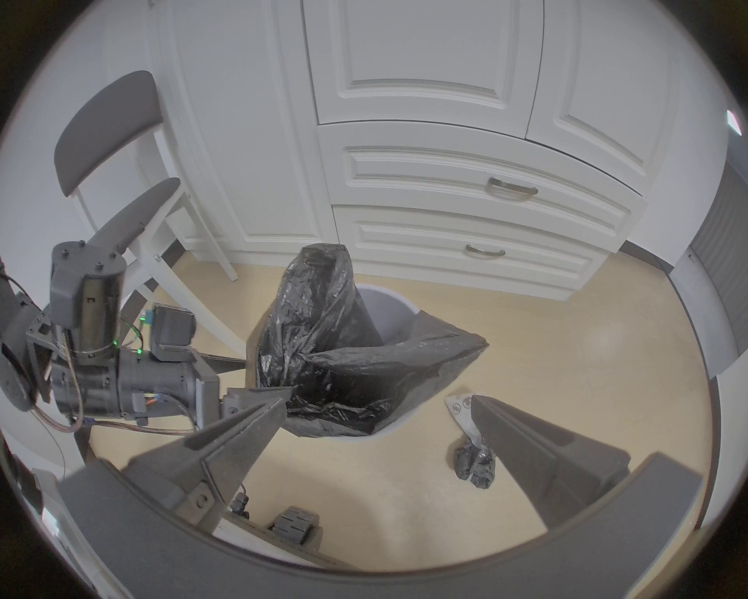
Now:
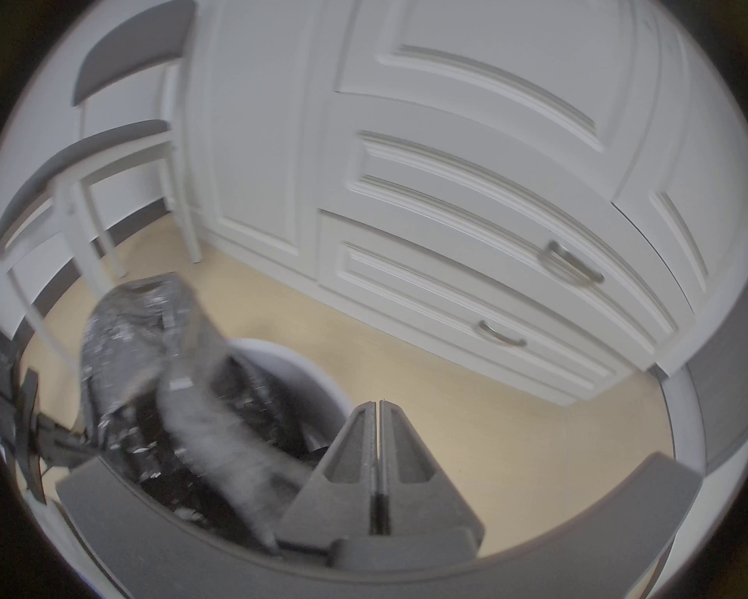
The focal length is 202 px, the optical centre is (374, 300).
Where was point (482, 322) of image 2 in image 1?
[467, 246]
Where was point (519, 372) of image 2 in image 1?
[511, 278]
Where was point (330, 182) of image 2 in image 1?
[334, 185]
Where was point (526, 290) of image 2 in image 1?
[487, 214]
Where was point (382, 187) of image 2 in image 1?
[371, 179]
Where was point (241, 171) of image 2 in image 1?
[258, 196]
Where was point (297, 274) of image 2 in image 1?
hidden
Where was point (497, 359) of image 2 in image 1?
[490, 272]
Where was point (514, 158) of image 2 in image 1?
[447, 136]
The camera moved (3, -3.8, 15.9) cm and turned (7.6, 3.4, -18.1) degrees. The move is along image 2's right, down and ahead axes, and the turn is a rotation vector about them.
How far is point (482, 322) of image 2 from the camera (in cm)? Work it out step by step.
In image 1: (467, 246)
Lens distortion: too large to triangulate
Estimated depth ≈ 34.8 cm
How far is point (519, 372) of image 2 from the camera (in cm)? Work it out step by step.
In image 1: (511, 278)
Lens distortion: too large to triangulate
Estimated depth ≈ 40.4 cm
